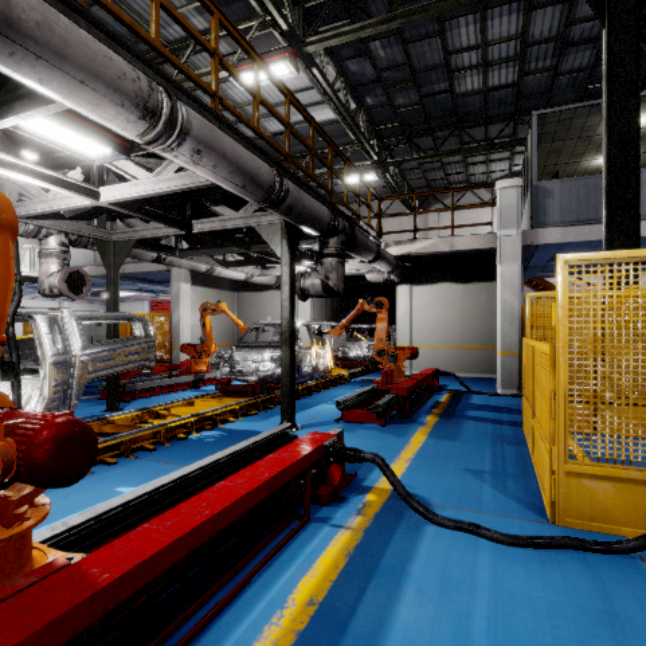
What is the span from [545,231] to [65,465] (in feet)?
38.9

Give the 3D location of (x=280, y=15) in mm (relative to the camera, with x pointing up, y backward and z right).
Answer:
(6319, -8929, -904)

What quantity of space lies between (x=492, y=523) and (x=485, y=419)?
14.8 ft

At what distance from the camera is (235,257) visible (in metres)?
12.7

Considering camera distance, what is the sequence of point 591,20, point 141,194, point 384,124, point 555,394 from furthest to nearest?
1. point 384,124
2. point 591,20
3. point 141,194
4. point 555,394

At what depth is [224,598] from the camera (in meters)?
2.48

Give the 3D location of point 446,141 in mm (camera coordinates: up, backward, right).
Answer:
(7242, -17588, 4908)

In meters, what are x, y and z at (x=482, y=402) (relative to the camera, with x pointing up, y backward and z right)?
(-1.80, -9.83, 3.58)

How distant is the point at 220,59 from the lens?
5279 millimetres

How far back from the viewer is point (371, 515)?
148 inches

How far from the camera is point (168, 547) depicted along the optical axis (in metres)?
1.98

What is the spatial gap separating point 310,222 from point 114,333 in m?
4.67

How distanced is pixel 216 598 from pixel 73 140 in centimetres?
507

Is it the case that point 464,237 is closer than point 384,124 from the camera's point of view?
Yes

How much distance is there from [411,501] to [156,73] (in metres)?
4.65

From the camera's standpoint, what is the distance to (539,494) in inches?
169

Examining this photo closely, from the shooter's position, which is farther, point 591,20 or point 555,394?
point 591,20

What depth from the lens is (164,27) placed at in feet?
35.1

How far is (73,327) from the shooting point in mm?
4605

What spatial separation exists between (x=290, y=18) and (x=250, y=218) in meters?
5.44

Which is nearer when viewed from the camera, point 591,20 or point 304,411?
point 304,411

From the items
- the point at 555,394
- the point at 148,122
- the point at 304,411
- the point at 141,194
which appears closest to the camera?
the point at 148,122

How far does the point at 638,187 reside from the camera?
7405 mm
